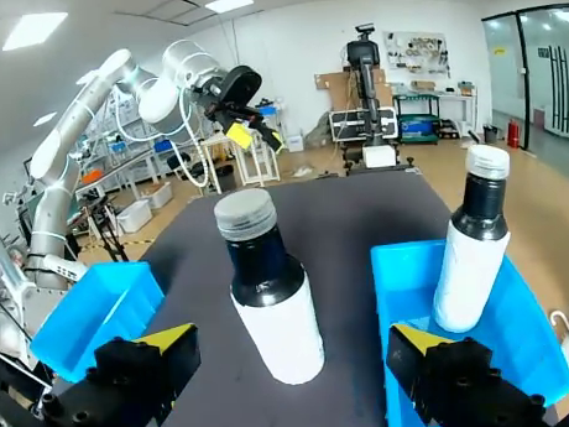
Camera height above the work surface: 262 mm
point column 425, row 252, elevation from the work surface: 60 mm
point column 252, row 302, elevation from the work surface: 129 mm
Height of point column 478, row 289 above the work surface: 73 mm
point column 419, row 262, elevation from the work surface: 47 mm
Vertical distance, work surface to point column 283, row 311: 116 mm
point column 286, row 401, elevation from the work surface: 0 mm
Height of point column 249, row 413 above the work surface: 0 mm
